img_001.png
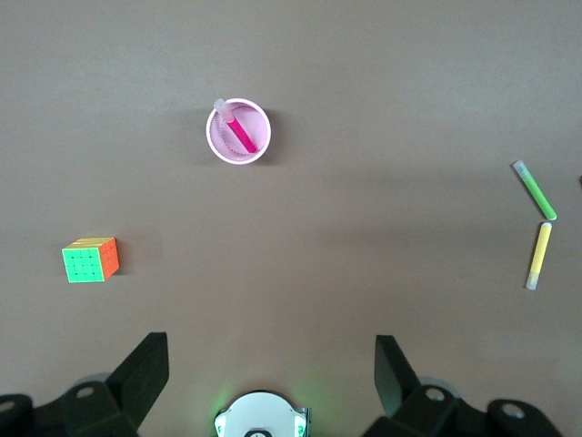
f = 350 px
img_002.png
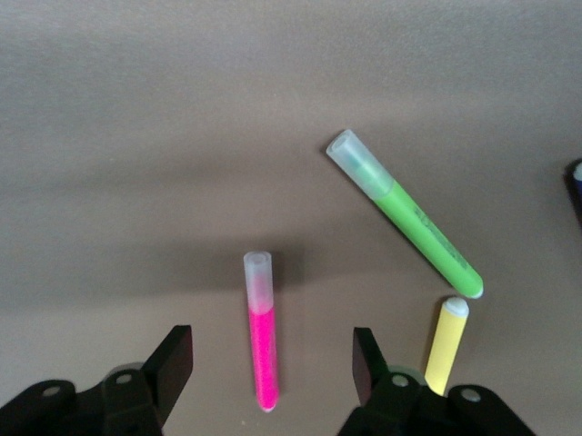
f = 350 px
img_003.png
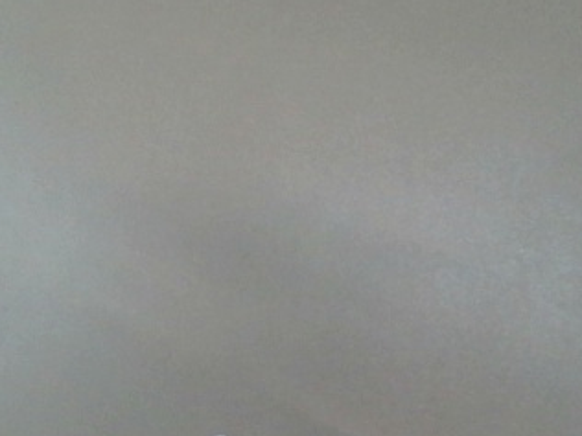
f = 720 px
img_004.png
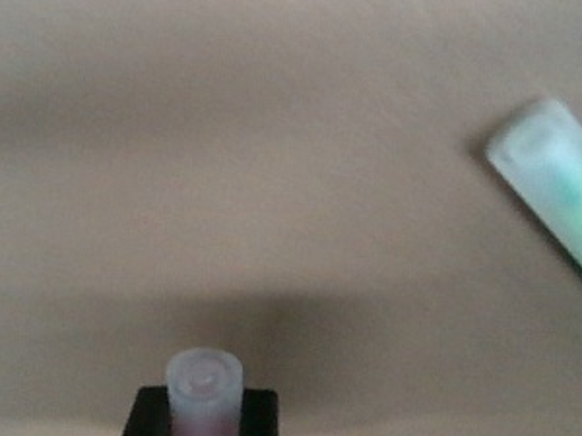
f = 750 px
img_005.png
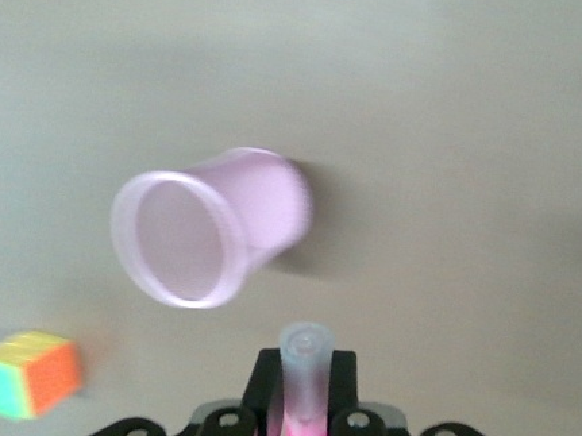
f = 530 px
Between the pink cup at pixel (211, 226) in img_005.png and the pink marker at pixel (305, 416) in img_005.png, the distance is 11.0in.
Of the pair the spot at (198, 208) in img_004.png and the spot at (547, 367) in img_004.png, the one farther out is the spot at (547, 367) in img_004.png.
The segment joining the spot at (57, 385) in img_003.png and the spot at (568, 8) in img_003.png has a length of 16.7in.
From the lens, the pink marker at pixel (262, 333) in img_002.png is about 8.9in away.
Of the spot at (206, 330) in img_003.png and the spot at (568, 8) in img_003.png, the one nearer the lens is the spot at (568, 8) in img_003.png.
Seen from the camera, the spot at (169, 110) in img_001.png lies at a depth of 22.6in.
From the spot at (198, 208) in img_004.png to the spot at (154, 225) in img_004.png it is 0.4in.
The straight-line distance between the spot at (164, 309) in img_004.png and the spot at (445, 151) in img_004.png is 2.7in.
